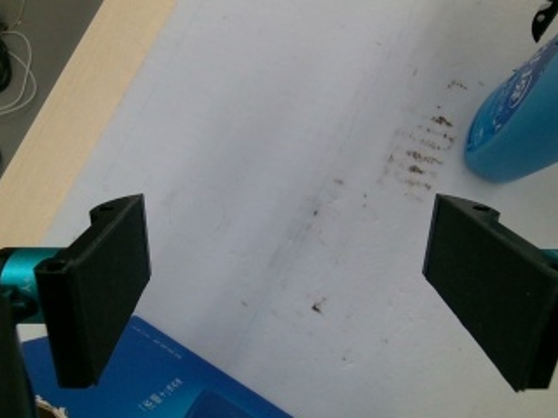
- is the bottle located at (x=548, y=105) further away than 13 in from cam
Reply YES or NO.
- NO
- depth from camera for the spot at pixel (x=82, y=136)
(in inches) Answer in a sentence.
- The spot at pixel (x=82, y=136) sits 14 in from the camera.
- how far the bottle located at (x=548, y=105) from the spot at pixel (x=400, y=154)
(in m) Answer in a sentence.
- The spot at pixel (x=400, y=154) lies at a distance from the bottle located at (x=548, y=105) of about 0.12 m.
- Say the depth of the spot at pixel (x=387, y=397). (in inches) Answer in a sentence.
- Along the camera's viewing axis, the spot at pixel (x=387, y=397) is 11 in out.
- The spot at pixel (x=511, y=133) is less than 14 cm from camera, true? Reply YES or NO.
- NO
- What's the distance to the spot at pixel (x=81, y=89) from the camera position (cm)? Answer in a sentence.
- Looking through the camera, the spot at pixel (x=81, y=89) is about 37 cm away.
